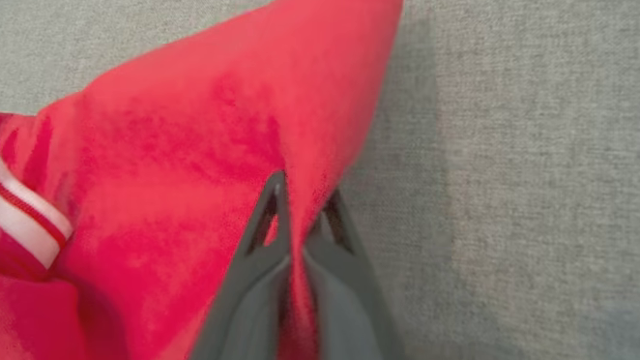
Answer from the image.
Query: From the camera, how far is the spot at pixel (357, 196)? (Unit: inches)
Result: About 6.0 inches from the camera.
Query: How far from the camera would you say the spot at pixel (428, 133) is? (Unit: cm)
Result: It's roughly 14.6 centimeters from the lens.
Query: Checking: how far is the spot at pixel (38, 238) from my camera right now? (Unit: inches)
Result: It's 7.5 inches away.
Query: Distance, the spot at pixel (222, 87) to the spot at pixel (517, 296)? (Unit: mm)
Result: Just about 98 millimeters.
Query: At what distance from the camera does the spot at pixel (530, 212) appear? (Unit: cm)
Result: Around 12.9 centimeters.
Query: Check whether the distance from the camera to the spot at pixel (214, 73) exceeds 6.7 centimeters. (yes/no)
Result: yes
